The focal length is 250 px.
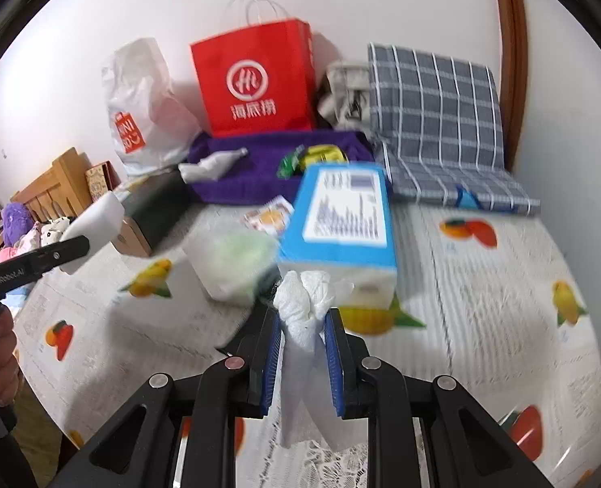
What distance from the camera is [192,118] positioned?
48.3 cm

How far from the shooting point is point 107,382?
15.7cm

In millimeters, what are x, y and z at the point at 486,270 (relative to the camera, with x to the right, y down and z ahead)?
(198, 26, 209)

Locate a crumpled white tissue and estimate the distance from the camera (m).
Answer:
[304, 305], 0.113 m

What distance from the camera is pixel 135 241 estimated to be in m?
0.267

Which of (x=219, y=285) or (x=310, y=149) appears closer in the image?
(x=219, y=285)

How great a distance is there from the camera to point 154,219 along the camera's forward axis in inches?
11.28

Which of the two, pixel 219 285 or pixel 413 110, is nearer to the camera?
pixel 219 285

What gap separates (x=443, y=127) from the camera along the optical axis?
34.4 centimetres

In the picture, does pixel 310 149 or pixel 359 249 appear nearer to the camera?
pixel 359 249

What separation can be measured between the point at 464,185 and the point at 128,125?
63.6 cm

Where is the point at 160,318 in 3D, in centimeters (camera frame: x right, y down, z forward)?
(-14.0, 7.4, 21.2)

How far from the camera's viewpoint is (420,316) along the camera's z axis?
187mm

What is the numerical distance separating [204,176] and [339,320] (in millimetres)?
327

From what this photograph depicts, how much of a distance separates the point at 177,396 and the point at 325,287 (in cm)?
8.3

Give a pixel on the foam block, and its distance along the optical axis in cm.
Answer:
(94, 225), 15.8 cm

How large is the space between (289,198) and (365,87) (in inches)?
10.63

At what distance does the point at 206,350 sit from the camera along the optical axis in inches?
7.30

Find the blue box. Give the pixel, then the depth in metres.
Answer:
(342, 215), 0.205 metres

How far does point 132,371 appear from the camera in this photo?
0.555 ft
